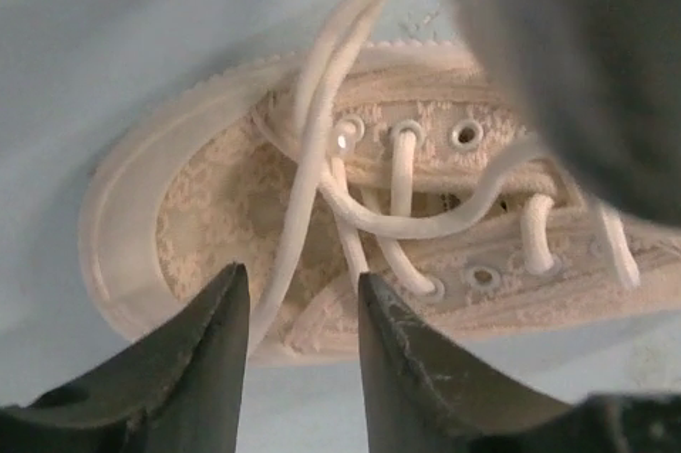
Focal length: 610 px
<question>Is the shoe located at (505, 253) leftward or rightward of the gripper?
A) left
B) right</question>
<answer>B)</answer>
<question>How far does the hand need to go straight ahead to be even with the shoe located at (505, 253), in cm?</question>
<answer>0.9 cm</answer>
